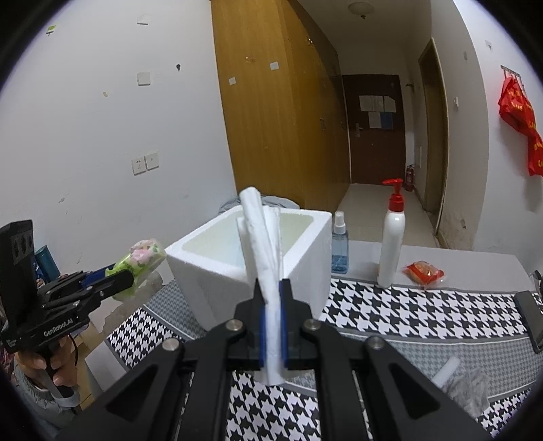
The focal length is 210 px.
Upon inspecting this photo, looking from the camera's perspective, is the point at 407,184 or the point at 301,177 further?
the point at 407,184

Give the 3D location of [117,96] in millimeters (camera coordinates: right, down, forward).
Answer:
(-815, -709, 688)

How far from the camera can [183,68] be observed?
0.996 m

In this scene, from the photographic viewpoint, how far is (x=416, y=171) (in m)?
2.711

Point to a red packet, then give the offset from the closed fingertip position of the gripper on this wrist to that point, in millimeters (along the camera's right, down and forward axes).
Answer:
(423,271), offset (300, 44, 199)

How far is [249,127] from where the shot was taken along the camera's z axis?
140.3 cm

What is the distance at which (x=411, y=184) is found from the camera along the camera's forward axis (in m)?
2.905

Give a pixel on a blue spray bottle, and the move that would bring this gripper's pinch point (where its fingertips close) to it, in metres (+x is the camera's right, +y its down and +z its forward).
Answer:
(339, 247), offset (0.132, -0.004, 0.264)

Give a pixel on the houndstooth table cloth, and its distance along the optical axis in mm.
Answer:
[407, 309], 287 mm

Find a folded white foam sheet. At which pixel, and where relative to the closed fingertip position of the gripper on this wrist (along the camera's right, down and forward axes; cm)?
(263, 244), offset (-0.6, -2.9, -1.8)

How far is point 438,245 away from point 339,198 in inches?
59.27

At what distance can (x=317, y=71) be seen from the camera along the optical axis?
1597 mm

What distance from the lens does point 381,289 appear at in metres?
0.346

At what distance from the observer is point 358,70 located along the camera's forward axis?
2581 millimetres

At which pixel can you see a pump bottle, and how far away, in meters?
(391,244), 0.307 meters

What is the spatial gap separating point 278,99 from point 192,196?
34.76 inches

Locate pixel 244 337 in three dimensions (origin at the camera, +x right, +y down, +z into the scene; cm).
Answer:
(-1.1, 4.3, 7.6)

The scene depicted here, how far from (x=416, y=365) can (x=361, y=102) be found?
3854 mm

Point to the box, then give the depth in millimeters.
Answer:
(305,244), 226 millimeters

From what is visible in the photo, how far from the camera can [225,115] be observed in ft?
4.720

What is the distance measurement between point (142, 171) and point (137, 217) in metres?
0.257

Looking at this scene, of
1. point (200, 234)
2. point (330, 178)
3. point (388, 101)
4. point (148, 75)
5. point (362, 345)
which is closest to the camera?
point (362, 345)
